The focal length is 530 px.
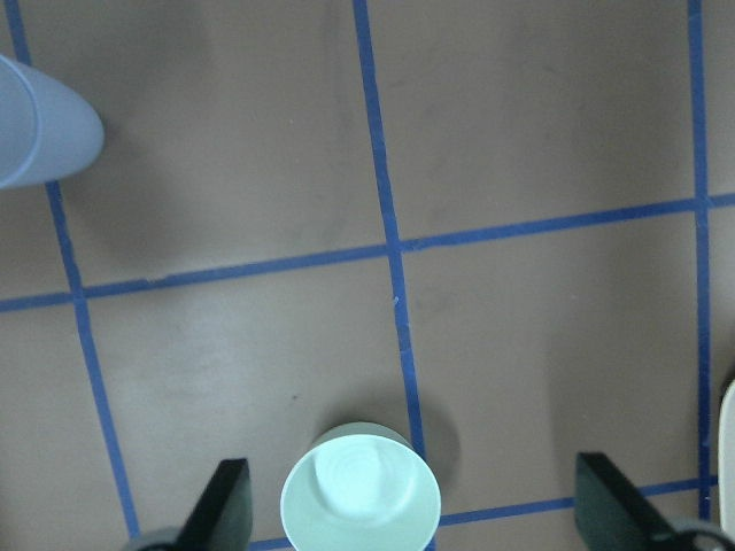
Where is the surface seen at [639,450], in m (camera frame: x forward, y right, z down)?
(0.438, 0.219, 0.148)

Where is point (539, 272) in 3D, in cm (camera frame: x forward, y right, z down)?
(40.8, 12.7, 0.1)

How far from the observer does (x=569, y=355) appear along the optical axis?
1.382 ft

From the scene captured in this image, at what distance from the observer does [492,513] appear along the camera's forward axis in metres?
0.446

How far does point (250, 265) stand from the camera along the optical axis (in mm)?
403

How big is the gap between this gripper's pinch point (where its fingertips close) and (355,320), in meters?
0.255

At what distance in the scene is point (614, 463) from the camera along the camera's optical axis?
440mm

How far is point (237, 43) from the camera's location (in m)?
0.373

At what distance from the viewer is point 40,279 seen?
40.2cm

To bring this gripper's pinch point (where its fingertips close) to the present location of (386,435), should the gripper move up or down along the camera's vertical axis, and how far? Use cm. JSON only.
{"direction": "down", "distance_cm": 6.3}

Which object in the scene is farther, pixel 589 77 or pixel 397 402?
pixel 397 402

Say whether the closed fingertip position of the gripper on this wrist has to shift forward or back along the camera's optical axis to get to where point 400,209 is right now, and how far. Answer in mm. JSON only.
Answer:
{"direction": "forward", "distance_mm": 237}

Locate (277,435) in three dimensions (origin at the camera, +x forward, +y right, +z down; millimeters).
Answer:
(429, -79, 133)

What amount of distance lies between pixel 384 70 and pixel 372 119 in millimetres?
35

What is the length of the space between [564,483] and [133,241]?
396 millimetres

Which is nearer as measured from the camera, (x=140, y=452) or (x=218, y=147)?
(x=218, y=147)

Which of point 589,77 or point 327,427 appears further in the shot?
point 327,427

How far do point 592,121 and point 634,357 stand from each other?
18.8cm

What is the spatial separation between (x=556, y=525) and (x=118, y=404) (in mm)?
375

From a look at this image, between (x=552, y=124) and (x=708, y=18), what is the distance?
0.130 metres

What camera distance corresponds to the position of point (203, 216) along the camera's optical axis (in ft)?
1.297

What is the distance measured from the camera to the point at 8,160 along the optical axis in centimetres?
27.7

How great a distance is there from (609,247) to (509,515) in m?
0.238

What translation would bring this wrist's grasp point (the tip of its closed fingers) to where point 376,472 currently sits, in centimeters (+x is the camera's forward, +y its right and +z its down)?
(27.5, -1.0, 10.4)

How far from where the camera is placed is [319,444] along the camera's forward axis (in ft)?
1.283
